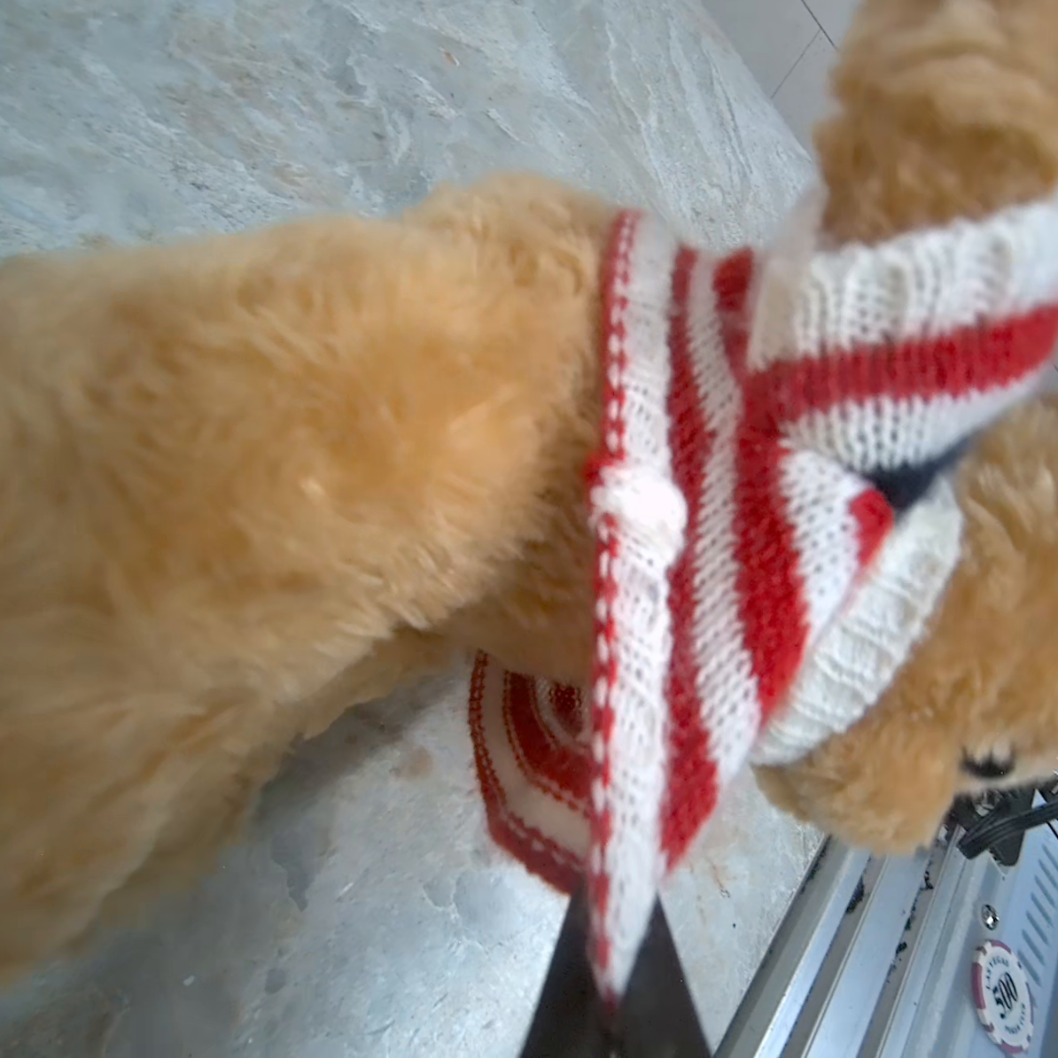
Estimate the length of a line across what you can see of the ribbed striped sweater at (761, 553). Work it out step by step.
Physical size ≈ 5.7 cm
Opposite edges: (590, 480), (926, 624)
Size in the image = √((926 − 590)² + (624 − 480)²) = 366 px
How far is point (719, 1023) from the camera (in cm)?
21.1
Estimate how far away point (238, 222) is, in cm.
22.3
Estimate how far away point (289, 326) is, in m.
0.076
